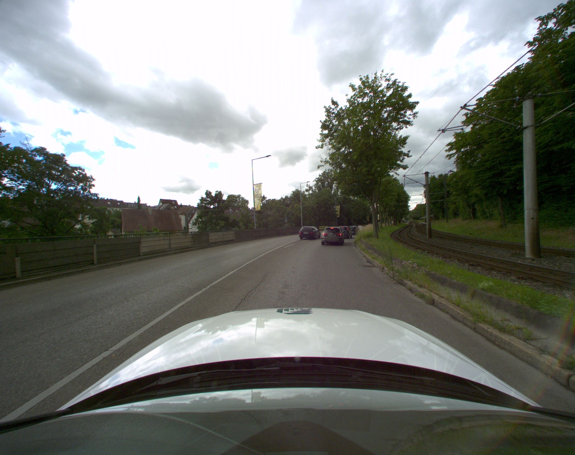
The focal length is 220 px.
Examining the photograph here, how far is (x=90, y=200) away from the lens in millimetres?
14064

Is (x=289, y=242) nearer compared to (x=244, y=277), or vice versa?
(x=244, y=277)

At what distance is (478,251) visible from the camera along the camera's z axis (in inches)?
456

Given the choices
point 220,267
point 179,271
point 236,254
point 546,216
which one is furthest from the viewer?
point 546,216

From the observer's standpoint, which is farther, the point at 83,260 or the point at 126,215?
the point at 126,215

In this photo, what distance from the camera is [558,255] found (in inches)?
353

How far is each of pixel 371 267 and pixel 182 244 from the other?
433 inches

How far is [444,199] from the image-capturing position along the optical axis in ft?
178

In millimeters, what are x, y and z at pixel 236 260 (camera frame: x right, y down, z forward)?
(-2494, 1552, 9736)

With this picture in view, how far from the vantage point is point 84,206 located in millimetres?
15042

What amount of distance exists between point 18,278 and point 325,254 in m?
11.0

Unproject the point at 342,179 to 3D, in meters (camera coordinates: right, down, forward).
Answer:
(4.27, -3.88, 17.97)

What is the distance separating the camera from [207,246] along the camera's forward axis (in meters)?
15.2

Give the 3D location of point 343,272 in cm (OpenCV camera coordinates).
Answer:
(180, 157, 737)

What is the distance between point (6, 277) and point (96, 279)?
1.88m

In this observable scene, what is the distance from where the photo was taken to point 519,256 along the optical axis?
9233 millimetres

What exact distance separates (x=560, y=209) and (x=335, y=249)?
61.7 feet

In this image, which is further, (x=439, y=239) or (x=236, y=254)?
(x=439, y=239)

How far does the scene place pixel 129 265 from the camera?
8713 mm

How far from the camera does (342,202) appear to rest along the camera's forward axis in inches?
3140

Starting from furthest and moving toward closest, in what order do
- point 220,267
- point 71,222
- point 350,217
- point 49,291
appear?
point 350,217, point 71,222, point 220,267, point 49,291

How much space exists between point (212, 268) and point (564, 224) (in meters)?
26.1

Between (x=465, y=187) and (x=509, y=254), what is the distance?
2847cm
